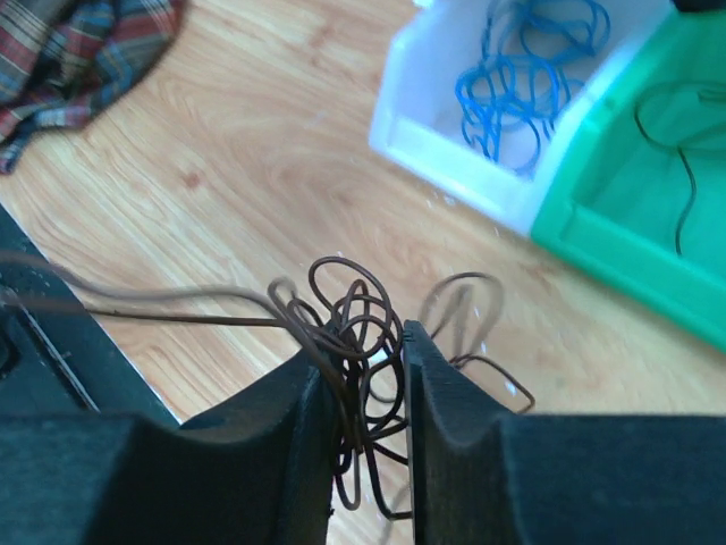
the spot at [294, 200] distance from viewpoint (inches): 13.7
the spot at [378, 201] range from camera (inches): 13.0
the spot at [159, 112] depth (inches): 16.8
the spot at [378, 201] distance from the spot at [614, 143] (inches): 5.8
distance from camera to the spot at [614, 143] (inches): 9.7
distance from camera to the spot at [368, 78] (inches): 15.1
